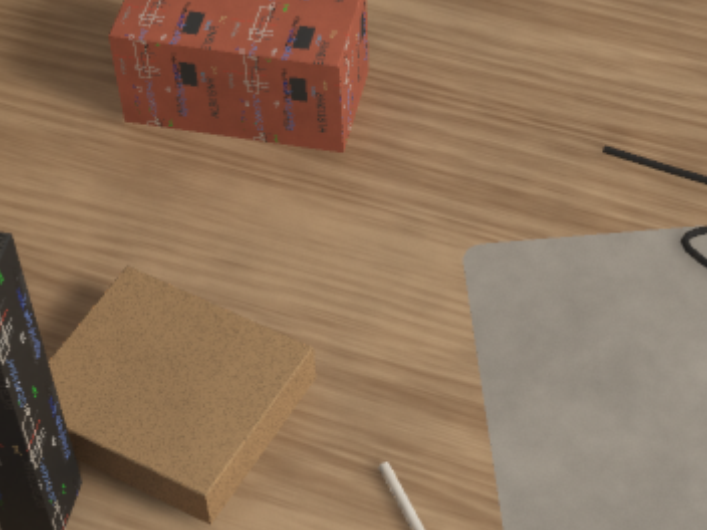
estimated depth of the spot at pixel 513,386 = 91.0 centimeters
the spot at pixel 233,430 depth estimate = 86.6 centimeters
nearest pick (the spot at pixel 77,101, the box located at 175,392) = The box located at 175,392
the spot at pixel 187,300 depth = 91.8 centimeters
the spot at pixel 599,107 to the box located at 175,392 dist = 31.4 centimeters
